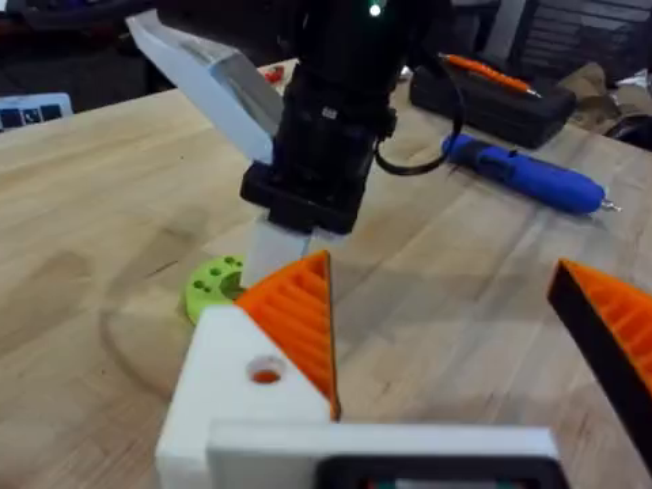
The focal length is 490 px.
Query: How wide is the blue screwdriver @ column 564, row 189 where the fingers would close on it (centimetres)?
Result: 4.6cm
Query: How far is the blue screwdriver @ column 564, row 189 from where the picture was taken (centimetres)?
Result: 58.6cm
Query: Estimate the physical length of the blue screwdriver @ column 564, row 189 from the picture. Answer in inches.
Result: 8.8in
